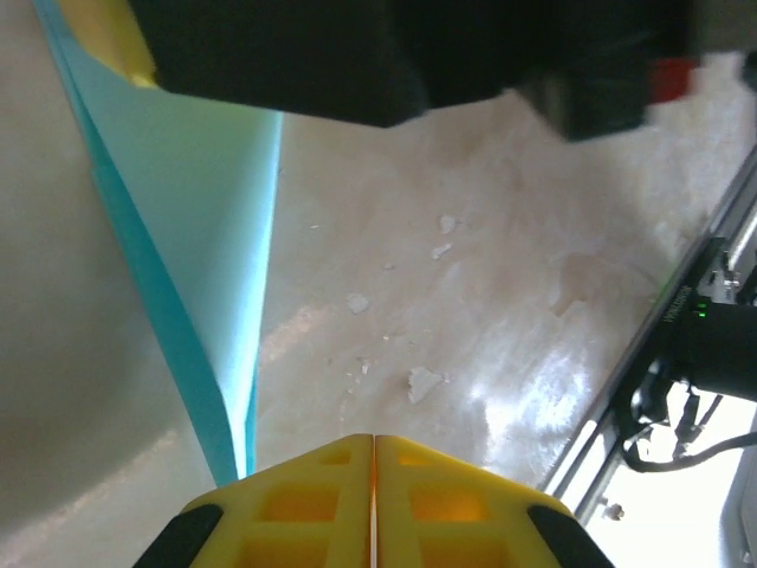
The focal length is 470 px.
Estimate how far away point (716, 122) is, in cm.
35.3
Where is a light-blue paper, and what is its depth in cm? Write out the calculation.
Pixel: (185, 166)
Edge pixels: (120, 245), (274, 193)
Size in pixels = sqrt((274 - 120)^2 + (245 - 193)^2) = 163 px
Actual size: about 3.8 cm
Depth = focal length * actual size / size in pixels = 470 * 3.8 / 163 = 11.0 cm
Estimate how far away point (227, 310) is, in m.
0.12
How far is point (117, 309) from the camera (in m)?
0.10
